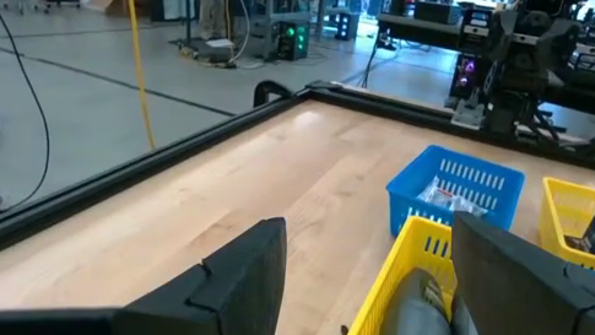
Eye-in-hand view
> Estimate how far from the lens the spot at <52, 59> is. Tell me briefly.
The distance between the lens and the spot at <52, 59> is 396.6 cm.
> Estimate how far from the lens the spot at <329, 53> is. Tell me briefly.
The distance between the lens and the spot at <329, 53> is 525.7 cm.
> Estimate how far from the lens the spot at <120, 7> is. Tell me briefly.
The distance between the lens and the spot at <120, 7> is 583.5 cm.
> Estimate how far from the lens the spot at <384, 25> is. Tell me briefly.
The distance between the lens and the spot at <384, 25> is 118.1 cm.
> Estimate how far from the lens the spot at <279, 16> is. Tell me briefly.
The distance between the lens and the spot at <279, 16> is 458.4 cm.
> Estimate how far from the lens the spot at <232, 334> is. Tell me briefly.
The distance between the lens and the spot at <232, 334> is 6.7 cm.
